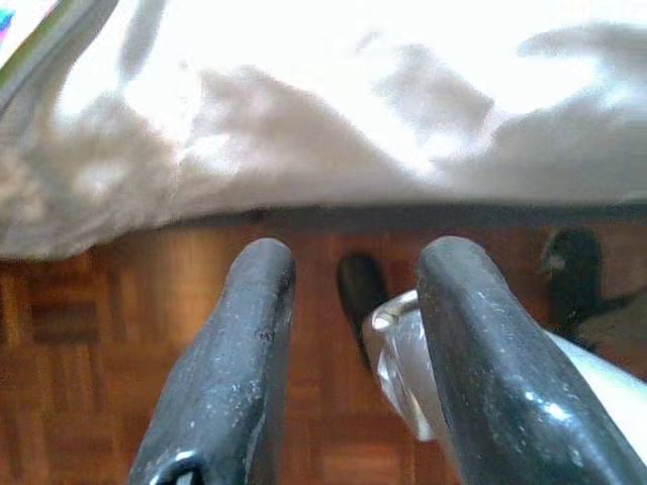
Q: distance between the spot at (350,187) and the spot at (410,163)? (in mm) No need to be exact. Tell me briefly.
Looks like 48 mm.
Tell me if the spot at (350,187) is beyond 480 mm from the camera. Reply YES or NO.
NO.
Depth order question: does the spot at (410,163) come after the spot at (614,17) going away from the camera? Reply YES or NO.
YES.
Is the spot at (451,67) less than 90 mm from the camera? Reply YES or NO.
NO.
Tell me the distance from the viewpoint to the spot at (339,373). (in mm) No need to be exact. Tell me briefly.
It's 712 mm away.
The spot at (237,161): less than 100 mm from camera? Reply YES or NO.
NO.
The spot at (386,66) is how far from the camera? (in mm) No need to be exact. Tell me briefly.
The spot at (386,66) sits about 182 mm away.
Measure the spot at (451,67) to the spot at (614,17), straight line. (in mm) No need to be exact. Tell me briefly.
My estimate is 63 mm.
